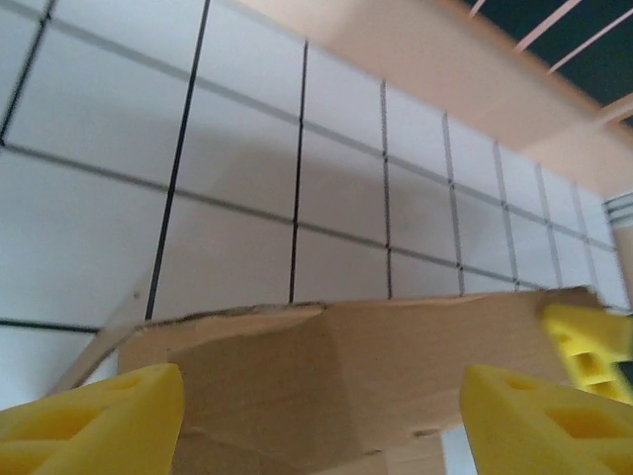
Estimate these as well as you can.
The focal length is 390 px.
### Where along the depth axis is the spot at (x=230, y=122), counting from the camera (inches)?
12.5

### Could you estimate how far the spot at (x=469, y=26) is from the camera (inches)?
14.5

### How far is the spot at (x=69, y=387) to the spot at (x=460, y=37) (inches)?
16.8

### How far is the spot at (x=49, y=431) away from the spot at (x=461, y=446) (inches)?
14.2

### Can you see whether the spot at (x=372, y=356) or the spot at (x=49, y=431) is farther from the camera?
spot at (x=372, y=356)

